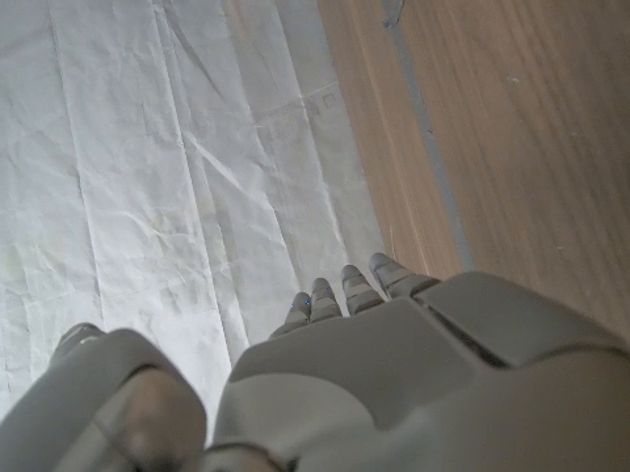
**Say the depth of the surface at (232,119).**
55.7 cm

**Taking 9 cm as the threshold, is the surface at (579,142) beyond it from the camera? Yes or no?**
yes

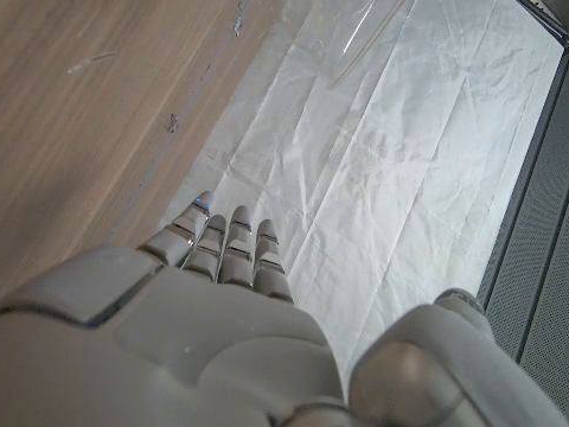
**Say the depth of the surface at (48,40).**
10.9 cm

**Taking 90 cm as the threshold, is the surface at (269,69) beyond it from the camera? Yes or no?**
no

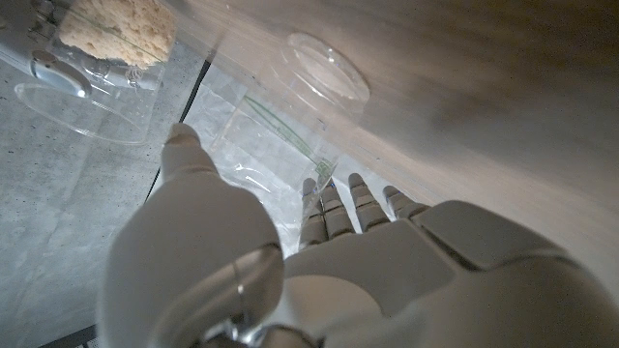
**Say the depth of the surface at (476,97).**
7.3 cm

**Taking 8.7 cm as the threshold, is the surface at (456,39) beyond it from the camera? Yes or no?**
no

